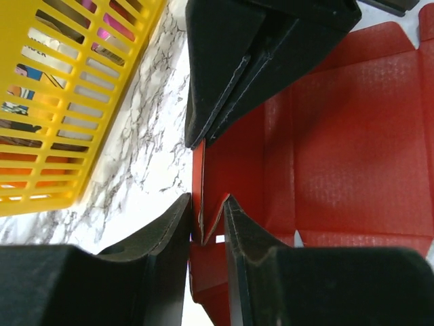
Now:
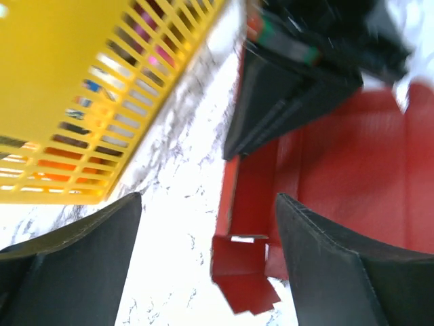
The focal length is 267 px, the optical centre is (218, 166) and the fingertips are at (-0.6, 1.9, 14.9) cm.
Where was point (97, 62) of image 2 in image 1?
[31, 41]
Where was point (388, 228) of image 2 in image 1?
[409, 201]
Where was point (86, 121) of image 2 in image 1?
[33, 116]
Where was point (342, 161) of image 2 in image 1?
[343, 124]
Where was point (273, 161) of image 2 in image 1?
[261, 134]
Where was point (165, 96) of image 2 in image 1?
[128, 76]
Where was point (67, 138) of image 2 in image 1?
[14, 139]
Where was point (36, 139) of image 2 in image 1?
out of view
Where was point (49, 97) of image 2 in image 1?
out of view
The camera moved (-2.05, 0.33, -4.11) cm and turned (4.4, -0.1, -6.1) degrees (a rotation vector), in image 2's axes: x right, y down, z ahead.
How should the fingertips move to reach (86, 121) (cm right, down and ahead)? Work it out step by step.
Same point in image 1: (33, 116)
Lens distortion: small
Without the rotation = (33, 116) rotated by (-4.4, 0.1, 6.1) degrees = (41, 118)
Parallax in x = 41 − 86 = -45 px
Pixels from centre = 41 − 218 = -177 px
Depth = (focal length × move right − pixels from centre × move ahead) / parallax = (267 × (-2.05) − (-177) × (-4.11)) / (-45) = (-547.35 − 727.47) / (-45) = -1274.82 / (-45) = 28.3 cm
Right of the camera ≈ -14.1 cm
Down from the camera ≈ -4.7 cm
Offset = (right, down, depth) − fingertips = (-14.1, -4.7, 28.3) − (-0.6, 1.9, 14.9) = (-13.5, -6.6, 13.4) cm
If I closed now, would that point be between the fingertips? no
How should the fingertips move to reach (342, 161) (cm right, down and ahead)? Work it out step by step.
Same point in image 1: (343, 124)
Lens distortion: small
Without the rotation = (343, 124) rotated by (-4.4, 0.1, 6.1) degrees = (345, 158)
Parallax in x = 345 − 342 = 3 px, too small to triangulate
Depth ≈ 22.6 cm
Right of the camera = (x − centre x) × depth / focal length = (342 − 218) × 22.6 / 267 = 10.5 cm
Down from the camera = (y − centre y) × depth / focal length = (161 − 166) × 22.6 / 267 = -0.4 cm
Offset = (right, down, depth) − fingertips = (10.5, -0.4, 22.6) − (-0.6, 1.9, 14.9) = (11.1, -2.3, 7.7) cm
If I closed now, would that point be between the fingertips? no
